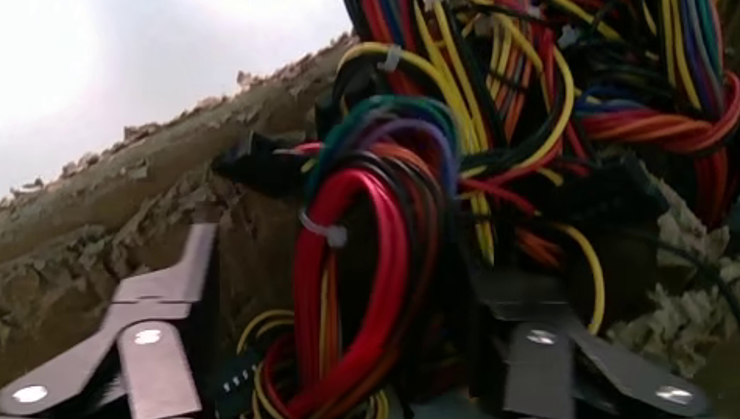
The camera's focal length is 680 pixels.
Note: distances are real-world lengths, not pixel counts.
how far apart point (42, 242) and point (108, 390)
Reply in plain English.
roughly 8.4 centimeters
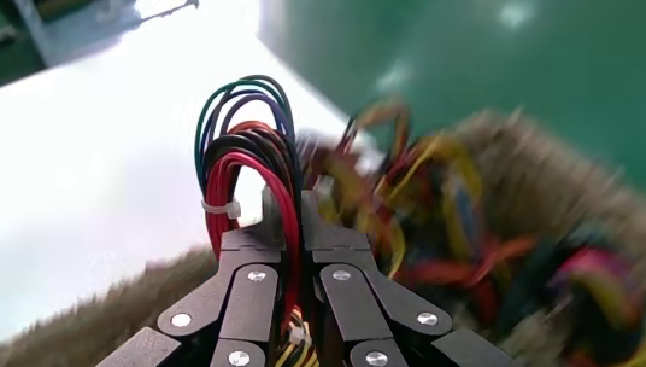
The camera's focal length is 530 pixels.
how far apart point (573, 0) and point (615, 234)
Reply in plain English.
roughly 211.3 centimeters
